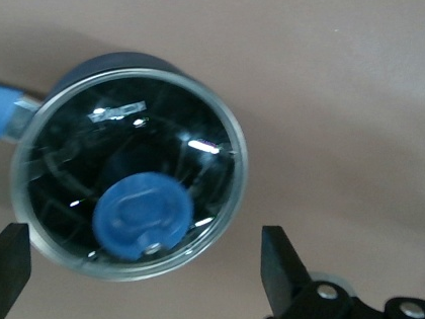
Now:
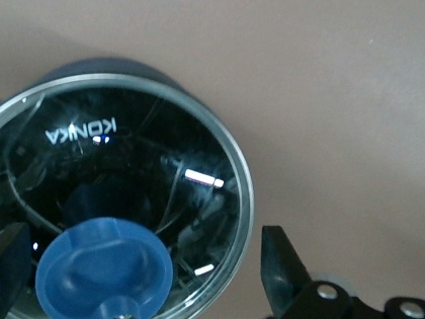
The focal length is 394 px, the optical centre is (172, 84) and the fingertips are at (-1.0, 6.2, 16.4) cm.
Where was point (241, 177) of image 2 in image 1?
[235, 143]
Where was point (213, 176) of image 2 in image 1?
[213, 143]
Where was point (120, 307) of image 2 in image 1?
[154, 237]
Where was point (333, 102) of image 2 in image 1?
[307, 80]
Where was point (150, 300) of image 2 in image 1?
[176, 231]
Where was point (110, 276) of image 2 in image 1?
[146, 215]
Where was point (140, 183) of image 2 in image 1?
[160, 150]
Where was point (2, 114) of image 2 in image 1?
[54, 103]
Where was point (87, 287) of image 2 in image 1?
[130, 223]
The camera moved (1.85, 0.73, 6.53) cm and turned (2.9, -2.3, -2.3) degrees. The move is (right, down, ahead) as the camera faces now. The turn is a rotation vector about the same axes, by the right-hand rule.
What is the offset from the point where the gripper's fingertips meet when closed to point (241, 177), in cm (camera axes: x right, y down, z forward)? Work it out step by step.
Same point in image 1: (235, 143)
Lens distortion: small, but there's too little parallax to triangulate reliably
Depth ≈ 23.5 cm
Right of the camera = (x - centre x) · depth / focal length = (241 - 172) · 23.5 / 394 = 4.1 cm
Down from the camera = (y - centre y) · depth / focal length = (177 - 84) · 23.5 / 394 = 5.5 cm
Offset = (right, down, depth) - fingertips = (4.1, 5.5, 23.5) - (-1.0, 6.2, 16.4) = (5.1, -0.7, 7.1) cm
Between the fingers? no
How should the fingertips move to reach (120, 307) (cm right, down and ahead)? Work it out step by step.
Same point in image 1: (154, 237)
Lens distortion: small
Corrected for the turn = (154, 237) rotated by (-2.9, 2.3, 2.3) degrees = (163, 260)
Disparity in y = 260 - 307 = -47 px
Pixels from centre = 260 - 84 = 176 px
Depth = (focal length · move down - pixels from centre · move ahead) / disparity = (394 · 0.73 - 176 · 6.53) / (-47) = (287.62 - 1149.28) / (-47) = -861.66 / (-47) = 18.3 cm
Right of the camera = (x - centre x) · depth / focal length = (120 - 172) · 18.3 / 394 = -2.4 cm
Down from the camera = (y - centre y) · depth / focal length = (307 - 84) · 18.3 / 394 = 10.4 cm
Offset = (right, down, depth) - fingertips = (-2.4, 10.4, 18.3) - (-1.0, 6.2, 16.4) = (-1.4, 4.2, 1.9) cm
Between the fingers? no
